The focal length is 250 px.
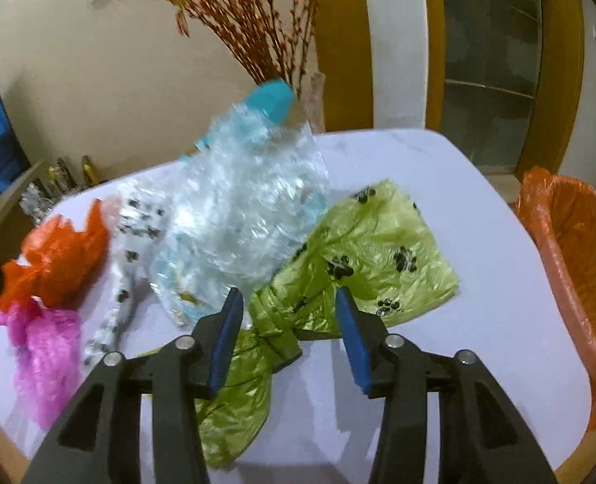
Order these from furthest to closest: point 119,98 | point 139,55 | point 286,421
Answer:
point 119,98 > point 139,55 > point 286,421

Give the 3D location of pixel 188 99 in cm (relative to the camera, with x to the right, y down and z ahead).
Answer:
(-35.6, -46.7, 68.2)

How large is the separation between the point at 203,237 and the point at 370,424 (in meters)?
0.13

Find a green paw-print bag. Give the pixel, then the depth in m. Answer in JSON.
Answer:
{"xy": [366, 260], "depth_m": 0.143}

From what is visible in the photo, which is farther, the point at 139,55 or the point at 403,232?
the point at 139,55

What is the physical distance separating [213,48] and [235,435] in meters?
0.85

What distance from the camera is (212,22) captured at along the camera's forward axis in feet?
1.04

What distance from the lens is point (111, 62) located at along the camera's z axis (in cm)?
51.4

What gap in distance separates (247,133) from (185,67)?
723mm

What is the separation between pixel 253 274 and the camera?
13.3cm

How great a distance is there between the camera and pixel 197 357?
7.1 centimetres

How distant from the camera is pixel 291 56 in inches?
14.85

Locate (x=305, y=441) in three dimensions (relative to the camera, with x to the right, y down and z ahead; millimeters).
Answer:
(5, 98, 96)

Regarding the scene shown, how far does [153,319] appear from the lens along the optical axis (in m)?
0.15

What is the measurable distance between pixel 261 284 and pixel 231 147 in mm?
86

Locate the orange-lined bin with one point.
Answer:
[580,260]

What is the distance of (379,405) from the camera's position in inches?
4.10

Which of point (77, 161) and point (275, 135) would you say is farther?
point (77, 161)

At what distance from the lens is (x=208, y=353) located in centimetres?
7.4
